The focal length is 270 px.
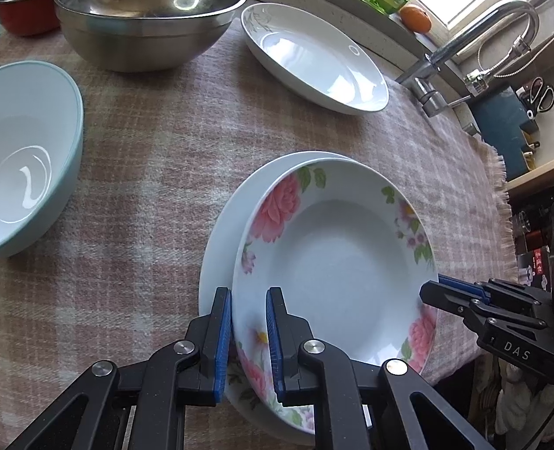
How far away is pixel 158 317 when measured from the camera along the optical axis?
0.438 ft

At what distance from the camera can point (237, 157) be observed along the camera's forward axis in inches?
7.30

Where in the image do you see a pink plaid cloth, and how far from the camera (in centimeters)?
(149,144), 15.7 centimeters

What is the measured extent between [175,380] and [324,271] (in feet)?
0.430

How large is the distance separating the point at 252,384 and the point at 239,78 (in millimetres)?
225

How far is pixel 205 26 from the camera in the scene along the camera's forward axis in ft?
0.416

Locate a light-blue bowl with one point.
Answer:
(0, 162)

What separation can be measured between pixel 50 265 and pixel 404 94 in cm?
48.0

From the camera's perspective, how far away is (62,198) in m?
0.089

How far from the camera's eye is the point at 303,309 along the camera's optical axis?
162 mm

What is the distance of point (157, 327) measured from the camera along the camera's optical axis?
132 millimetres

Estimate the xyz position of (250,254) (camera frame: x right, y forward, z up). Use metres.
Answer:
(-0.013, 0.131, -0.014)

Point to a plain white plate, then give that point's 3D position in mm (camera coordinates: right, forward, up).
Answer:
[223,236], at (-26, 130, -6)

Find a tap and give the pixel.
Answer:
[465, 35]

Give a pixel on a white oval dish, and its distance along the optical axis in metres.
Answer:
(315,59), 0.274 metres

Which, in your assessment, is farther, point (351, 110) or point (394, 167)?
point (394, 167)

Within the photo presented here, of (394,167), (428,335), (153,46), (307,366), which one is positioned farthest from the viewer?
(394,167)

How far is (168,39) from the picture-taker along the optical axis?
0.396 feet

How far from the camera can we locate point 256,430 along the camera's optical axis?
13.8 centimetres

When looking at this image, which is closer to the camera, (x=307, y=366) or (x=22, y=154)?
(x=307, y=366)

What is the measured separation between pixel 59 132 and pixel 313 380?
6.07 inches

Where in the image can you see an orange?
(415, 17)

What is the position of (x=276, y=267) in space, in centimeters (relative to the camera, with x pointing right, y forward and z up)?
(0.0, 15.4, -2.5)
